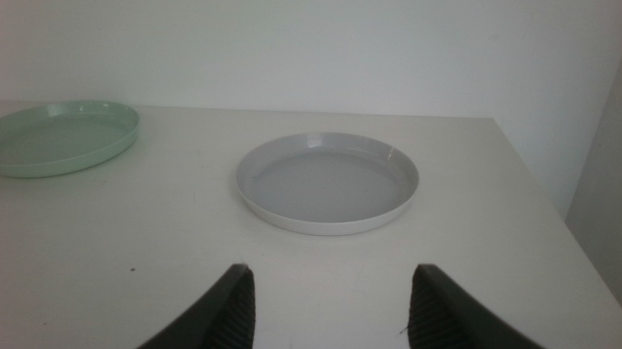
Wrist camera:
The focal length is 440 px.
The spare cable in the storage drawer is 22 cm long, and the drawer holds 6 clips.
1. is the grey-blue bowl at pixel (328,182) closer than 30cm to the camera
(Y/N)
N.
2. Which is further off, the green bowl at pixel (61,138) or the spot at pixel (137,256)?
The green bowl at pixel (61,138).
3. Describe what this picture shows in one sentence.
Two dark gripper fingers reach over a pale tabletop holding a shallow round grey dish and a shallow round green dish, with a plain light wall behind.
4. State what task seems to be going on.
The gripper seems to be positioned to handle the dishes on the table, but it isn't holding anything and the exact task is unclear.
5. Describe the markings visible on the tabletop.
A few small dark specks
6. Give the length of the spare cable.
22 cm
